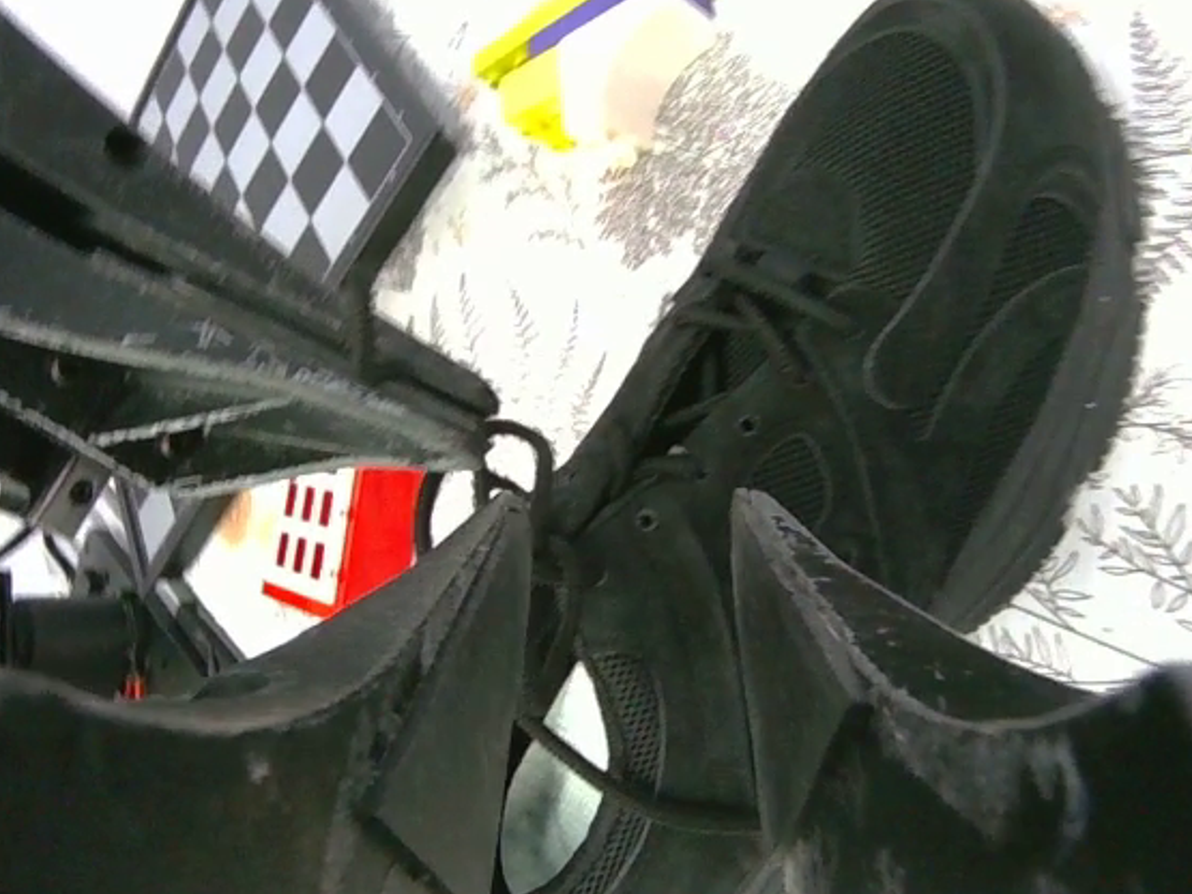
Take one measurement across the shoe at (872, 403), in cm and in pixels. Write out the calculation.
Real span ≈ 18.7 cm
Endpoints: (635, 779), (1085, 67)
Span in the image = √((1085 − 635)² + (779 − 67)²) = 842 px
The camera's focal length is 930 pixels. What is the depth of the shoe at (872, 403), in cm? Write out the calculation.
Distance = focal length × real span ÷ span in the image = 930 × 18.7 ÷ 842 = 20.7 cm
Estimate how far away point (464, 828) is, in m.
0.084
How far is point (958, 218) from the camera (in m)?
0.201
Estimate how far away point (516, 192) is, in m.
0.391
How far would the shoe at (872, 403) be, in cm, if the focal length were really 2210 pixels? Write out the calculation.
Distance = focal length × real span ÷ span in the image = 2210 × 18.7 ÷ 842 = 49.1 cm
